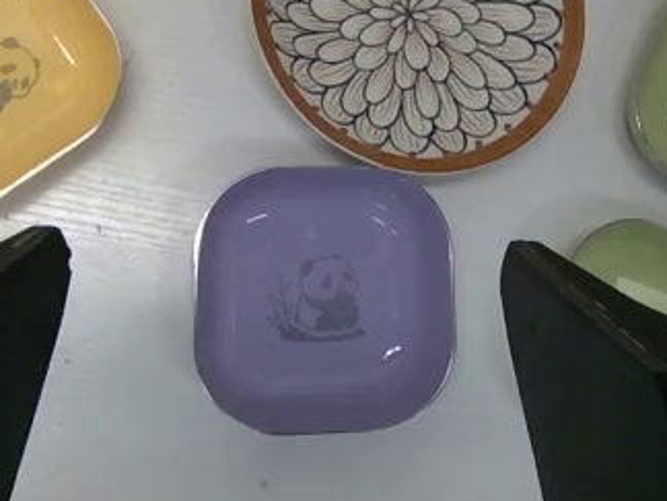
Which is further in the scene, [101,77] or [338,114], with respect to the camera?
[338,114]

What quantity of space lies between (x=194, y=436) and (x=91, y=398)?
60 millimetres

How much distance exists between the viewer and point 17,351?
0.422 feet

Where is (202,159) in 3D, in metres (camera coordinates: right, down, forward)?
(-0.076, -0.053, 0.466)

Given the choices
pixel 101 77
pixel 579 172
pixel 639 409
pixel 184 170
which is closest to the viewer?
pixel 639 409

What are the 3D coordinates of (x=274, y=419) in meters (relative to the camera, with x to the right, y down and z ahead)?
(-0.033, 0.092, 0.459)

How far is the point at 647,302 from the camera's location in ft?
1.68

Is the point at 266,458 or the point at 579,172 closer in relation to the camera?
the point at 266,458

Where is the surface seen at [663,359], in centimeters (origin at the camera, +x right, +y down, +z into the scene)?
(3.5, 1.2, 8.9)

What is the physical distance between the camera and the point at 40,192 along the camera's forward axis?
0.45 m

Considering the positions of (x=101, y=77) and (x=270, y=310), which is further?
(x=270, y=310)

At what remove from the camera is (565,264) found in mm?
125

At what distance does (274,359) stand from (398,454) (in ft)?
0.30

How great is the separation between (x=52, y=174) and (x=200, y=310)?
0.11 metres

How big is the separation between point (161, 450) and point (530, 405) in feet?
1.17

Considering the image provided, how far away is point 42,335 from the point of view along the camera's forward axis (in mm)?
140

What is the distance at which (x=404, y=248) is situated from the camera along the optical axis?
0.48m

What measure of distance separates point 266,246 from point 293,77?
98mm

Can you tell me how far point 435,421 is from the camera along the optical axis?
1.600ft

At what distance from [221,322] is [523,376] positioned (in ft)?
1.10

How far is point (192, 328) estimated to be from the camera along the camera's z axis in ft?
1.52

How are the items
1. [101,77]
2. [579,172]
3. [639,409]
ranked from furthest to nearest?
[579,172] → [101,77] → [639,409]

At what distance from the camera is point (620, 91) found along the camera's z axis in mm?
522
